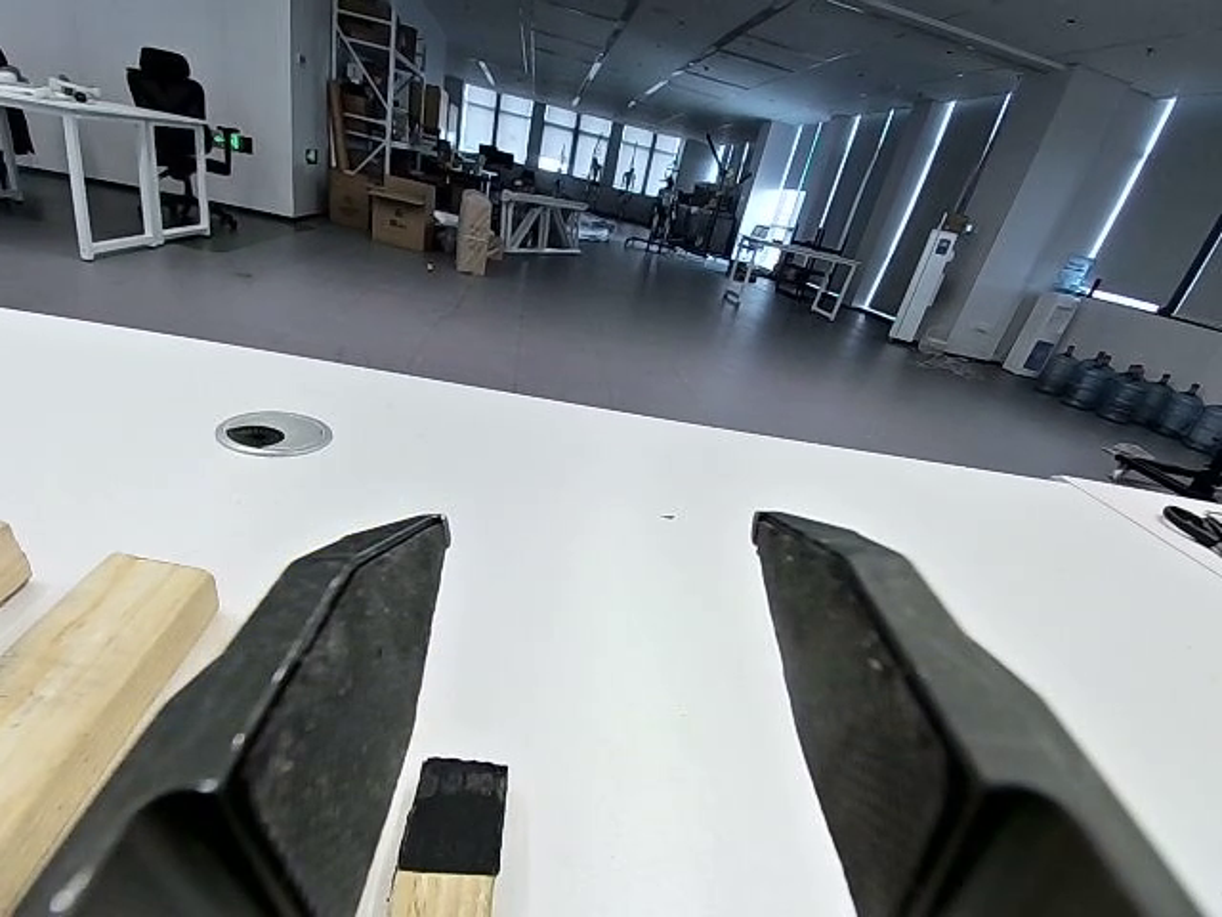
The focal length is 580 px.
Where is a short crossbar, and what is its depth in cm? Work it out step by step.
Pixel: (453, 822)
Endpoints: (406, 832), (501, 852)
Size in the image = sqrt((501 - 406)**2 + (852 - 832)**2) = 97 px
True size ~ 2.5 cm
Depth = focal length * true size / size in the image = 580 * 2.5 / 97 = 14.9 cm
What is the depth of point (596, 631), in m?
0.245
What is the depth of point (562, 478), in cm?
35.9
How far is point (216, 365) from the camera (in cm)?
39.2
